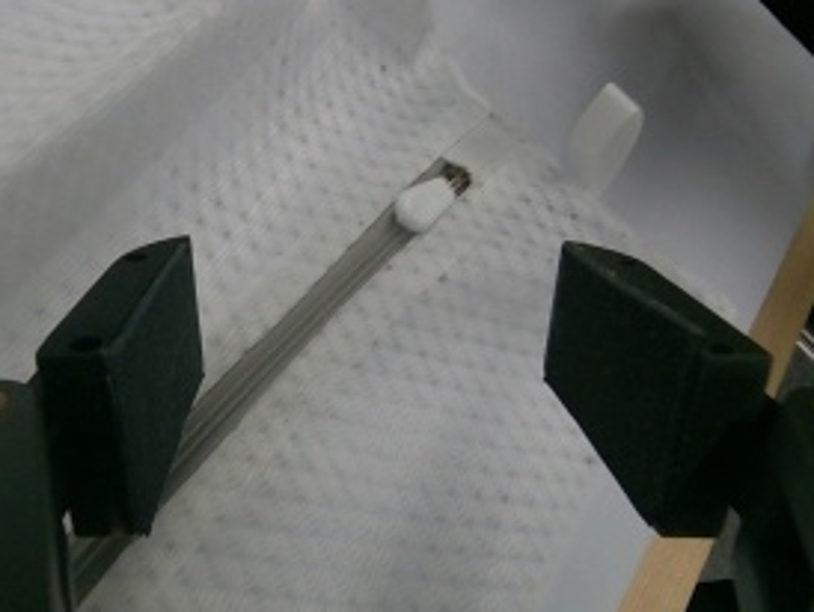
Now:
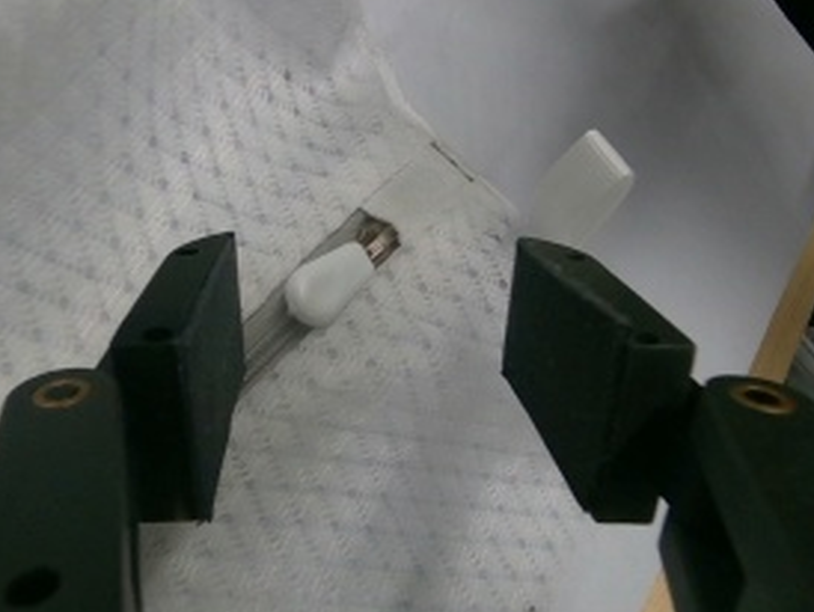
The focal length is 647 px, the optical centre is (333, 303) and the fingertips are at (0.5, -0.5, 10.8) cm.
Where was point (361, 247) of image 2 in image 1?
[445, 181]
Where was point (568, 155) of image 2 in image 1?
[592, 107]
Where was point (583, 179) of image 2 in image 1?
[604, 121]
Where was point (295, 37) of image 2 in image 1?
[389, 39]
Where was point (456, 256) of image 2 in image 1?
[514, 189]
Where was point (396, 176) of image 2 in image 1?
[466, 136]
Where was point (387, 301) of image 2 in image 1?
[466, 219]
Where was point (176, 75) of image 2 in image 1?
[311, 65]
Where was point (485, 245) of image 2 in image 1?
[535, 181]
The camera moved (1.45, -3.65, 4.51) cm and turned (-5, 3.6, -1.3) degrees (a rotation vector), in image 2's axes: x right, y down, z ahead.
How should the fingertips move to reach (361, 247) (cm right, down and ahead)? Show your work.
Same point in image 1: (445, 181)
Lens distortion: small
With the camera's turn undone = (445, 181) rotated by (5, -3.6, 1.3) degrees = (409, 125)
Shift in y = 125 - 247 = -122 px
Pixels from centre = 125 - 303 = -178 px
Depth = (focal length · move down - pixels from centre · move ahead) / shift = (647 · (-3.65) - (-178) · 4.51) / (-122) = (-2361.55 - (-802.78)) / (-122) = -1558.77 / (-122) = 12.8 cm
Right of the camera = (x - centre x) · depth / focal length = (361 - 333) · 12.8 / 647 = 0.6 cm
Down from the camera = (y - centre y) · depth / focal length = (247 - 303) · 12.8 / 647 = -1.1 cm
From the fingertips = (right, down, depth) - fingertips = (0.6, -1.1, 12.8) - (0.5, -0.5, 10.8) = (0.1, -0.6, 2.0) cm
Between the fingers? no
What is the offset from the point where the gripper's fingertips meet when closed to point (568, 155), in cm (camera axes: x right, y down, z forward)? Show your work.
Same point in image 1: (592, 107)
Lens distortion: small
With the camera's turn undone = (592, 107) rotated by (5, -3.6, 1.3) degrees = (558, 55)
Shift in y = 55 - 155 = -100 px
Pixels from centre = 55 - 303 = -248 px
Depth = (focal length · move down - pixels from centre · move ahead) / shift = (647 · (-3.65) - (-248) · 4.51) / (-100) = (-2361.55 - (-1118.48)) / (-100) = -1243.07 / (-100) = 12.4 cm
Right of the camera = (x - centre x) · depth / focal length = (568 - 333) · 12.4 / 647 = 4.5 cm
Down from the camera = (y - centre y) · depth / focal length = (155 - 303) · 12.4 / 647 = -2.8 cm
From the fingertips = (right, down, depth) - fingertips = (4.5, -2.8, 12.4) - (0.5, -0.5, 10.8) = (4.0, -2.3, 1.6) cm
Between the fingers? no
